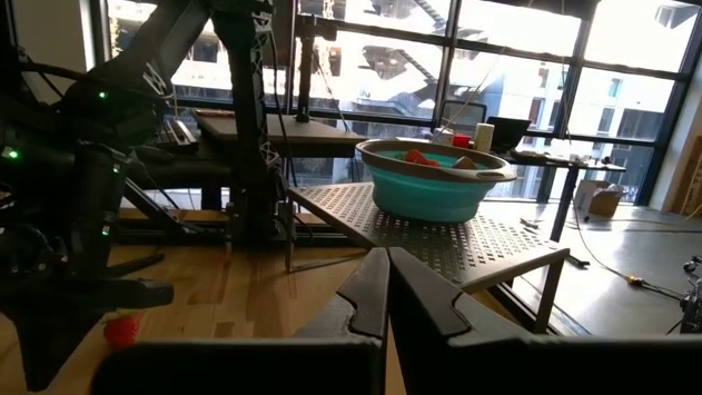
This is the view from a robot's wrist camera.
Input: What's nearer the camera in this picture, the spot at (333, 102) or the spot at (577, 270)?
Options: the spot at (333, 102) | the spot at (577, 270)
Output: the spot at (577, 270)
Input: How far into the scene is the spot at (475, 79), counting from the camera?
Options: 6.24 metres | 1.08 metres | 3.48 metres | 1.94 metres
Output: 3.48 metres
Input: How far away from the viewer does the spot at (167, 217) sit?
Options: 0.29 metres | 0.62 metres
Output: 0.62 metres
